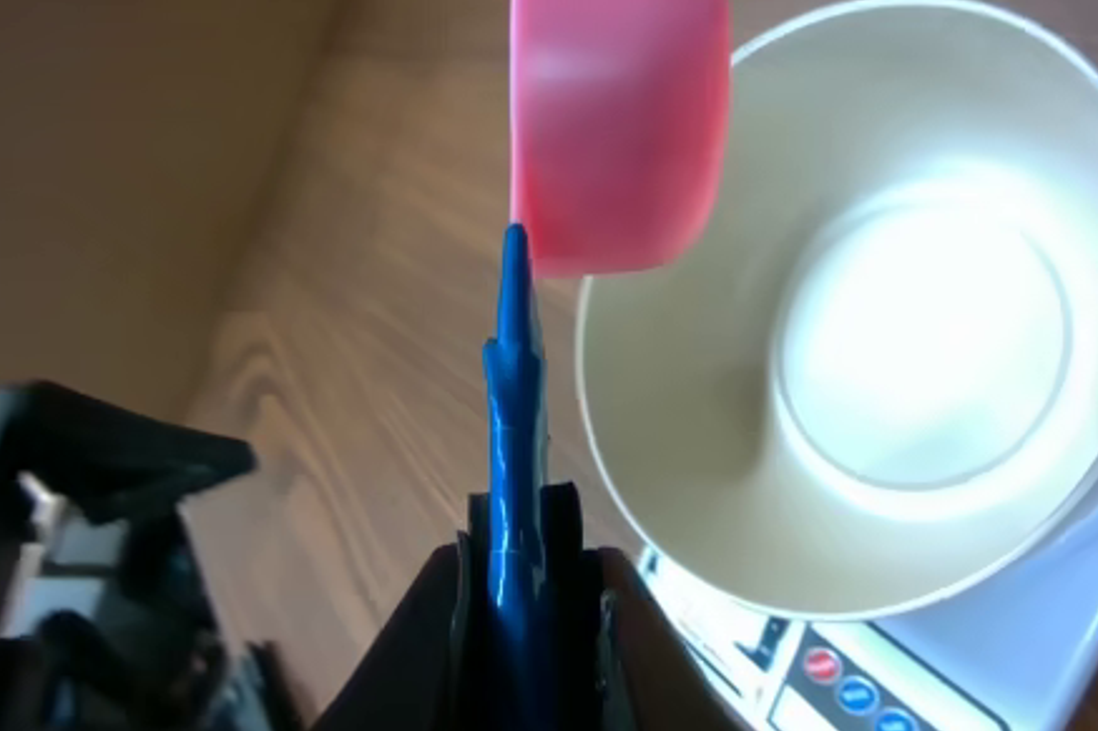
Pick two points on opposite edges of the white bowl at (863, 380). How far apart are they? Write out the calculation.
True size ≈ 15.5 cm
Opposite edges: (711, 582), (1065, 45)
Size in the image = sqrt((1065 - 711)^2 + (582 - 45)^2) = 643 px
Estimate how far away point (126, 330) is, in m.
0.89
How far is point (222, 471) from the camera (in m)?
0.29
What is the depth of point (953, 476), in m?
0.23
